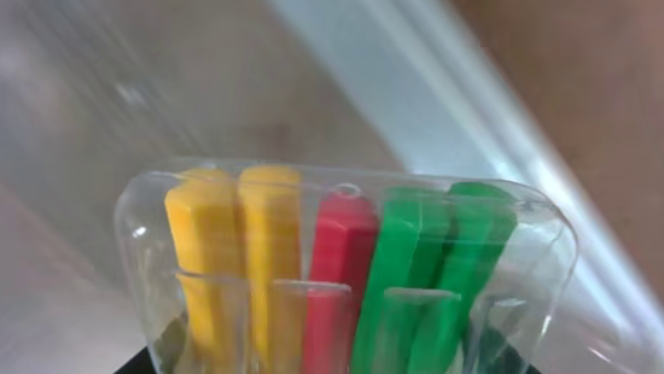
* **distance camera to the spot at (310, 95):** 20 cm.
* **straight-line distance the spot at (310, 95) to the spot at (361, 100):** 3 cm.
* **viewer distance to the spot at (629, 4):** 22 cm.
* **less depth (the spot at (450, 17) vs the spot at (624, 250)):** The spot at (450, 17).
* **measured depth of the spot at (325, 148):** 21 cm.
